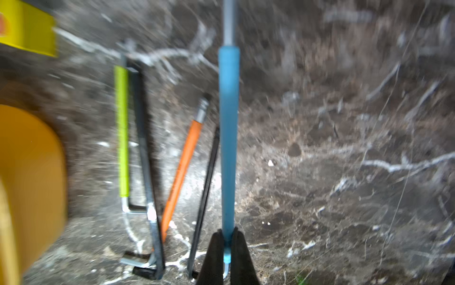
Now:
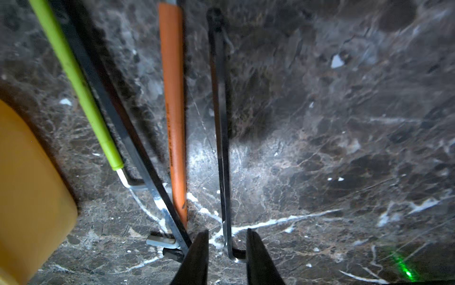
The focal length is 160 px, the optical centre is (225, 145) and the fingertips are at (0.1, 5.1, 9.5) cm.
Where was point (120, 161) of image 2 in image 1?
[127, 191]
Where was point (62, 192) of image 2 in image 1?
[64, 208]
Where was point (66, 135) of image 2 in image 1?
[90, 164]
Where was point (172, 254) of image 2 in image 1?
[140, 273]
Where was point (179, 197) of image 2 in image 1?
[166, 224]
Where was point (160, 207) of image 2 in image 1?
[144, 230]
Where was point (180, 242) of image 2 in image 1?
[157, 259]
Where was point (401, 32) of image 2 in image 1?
[296, 158]
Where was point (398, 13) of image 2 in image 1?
[295, 151]
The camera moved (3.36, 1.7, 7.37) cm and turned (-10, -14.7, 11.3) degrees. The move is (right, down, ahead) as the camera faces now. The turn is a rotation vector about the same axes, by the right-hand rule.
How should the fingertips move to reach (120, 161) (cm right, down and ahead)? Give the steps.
Match in image 1: (127, 191)
Lens distortion: small
Corrected for the turn = (127, 191) rotated by (10, 14.7, -11.3) degrees = (186, 171)
Parallax in x = 186 − 120 = 66 px
Pixels from centre = 186 − 225 = -39 px
Depth = (focal length × move right − pixels from centre × move ahead) / parallax = (160 × 3.36 − (-39) × 7.37) / 66 = (537.6 − (-287.43)) / 66 = 825.03 / 66 = 12.5 cm
Right of the camera = (x − centre x) × depth / focal length = (120 − 225) × 12.5 / 160 = -8.2 cm
Down from the camera = (y − centre y) × depth / focal length = (161 − 145) × 12.5 / 160 = 1.2 cm
From the fingertips = (right, down, depth) − fingertips = (-8.2, 1.2, 12.5) − (0.1, 5.1, 9.5) = (-8.3, -3.9, 3.0) cm
Between the fingers? no
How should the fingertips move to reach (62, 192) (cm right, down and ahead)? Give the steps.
Match in image 1: (64, 208)
Lens distortion: small
Corrected for the turn = (64, 208) rotated by (10, 14.7, -11.3) degrees = (145, 190)
Parallax in x = 145 − 62 = 83 px
Pixels from centre = 145 − 225 = -80 px
Depth = (focal length × move right − pixels from centre × move ahead) / parallax = (160 × 3.36 − (-80) × 7.37) / 83 = (537.6 − (-589.6)) / 83 = 1127.2 / 83 = 13.6 cm
Right of the camera ≈ -13.9 cm
Down from the camera ≈ 3.8 cm
From the fingertips = (right, down, depth) − fingertips = (-13.9, 3.8, 13.6) − (0.1, 5.1, 9.5) = (-14.0, -1.3, 4.1) cm
Between the fingers? no
